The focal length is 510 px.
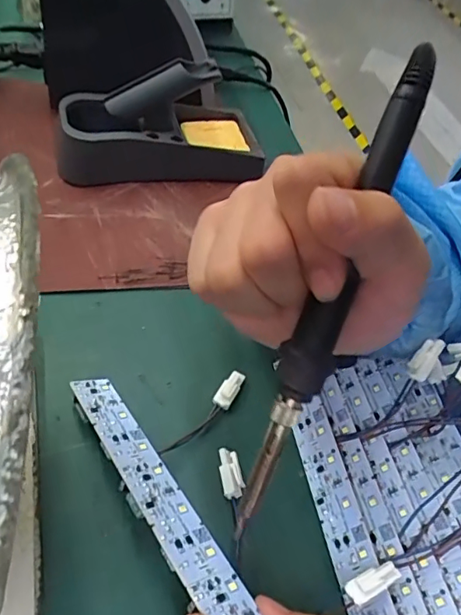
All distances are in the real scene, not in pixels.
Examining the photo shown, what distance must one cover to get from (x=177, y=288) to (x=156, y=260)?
28mm

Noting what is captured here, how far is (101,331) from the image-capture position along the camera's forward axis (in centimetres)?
32.4

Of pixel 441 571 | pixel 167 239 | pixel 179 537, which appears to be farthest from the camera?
pixel 167 239

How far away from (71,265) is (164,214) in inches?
3.47

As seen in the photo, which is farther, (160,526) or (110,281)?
(110,281)

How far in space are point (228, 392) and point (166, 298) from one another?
87mm

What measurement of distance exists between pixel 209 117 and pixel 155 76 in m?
0.09

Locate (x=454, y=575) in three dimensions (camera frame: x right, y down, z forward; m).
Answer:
(0.108, 0.130, 0.249)

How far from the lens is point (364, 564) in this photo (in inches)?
9.54

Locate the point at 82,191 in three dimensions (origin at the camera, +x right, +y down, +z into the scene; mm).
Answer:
(-118, -92, 405)

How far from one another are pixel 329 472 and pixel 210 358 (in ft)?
0.32

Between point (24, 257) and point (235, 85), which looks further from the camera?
point (235, 85)

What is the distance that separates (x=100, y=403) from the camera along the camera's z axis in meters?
0.28

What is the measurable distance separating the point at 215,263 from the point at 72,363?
15.4cm

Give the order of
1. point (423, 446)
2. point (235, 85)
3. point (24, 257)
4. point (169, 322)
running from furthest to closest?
1. point (235, 85)
2. point (169, 322)
3. point (423, 446)
4. point (24, 257)

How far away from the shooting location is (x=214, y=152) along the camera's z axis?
424mm

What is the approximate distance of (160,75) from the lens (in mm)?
387

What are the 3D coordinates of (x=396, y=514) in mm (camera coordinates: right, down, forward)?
(85, 106, 263)

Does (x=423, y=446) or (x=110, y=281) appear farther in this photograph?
(x=110, y=281)

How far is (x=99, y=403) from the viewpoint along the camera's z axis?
27.8 cm

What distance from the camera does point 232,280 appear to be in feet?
0.60

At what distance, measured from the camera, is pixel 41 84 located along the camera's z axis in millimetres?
485

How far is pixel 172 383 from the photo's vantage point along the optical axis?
0.31 meters
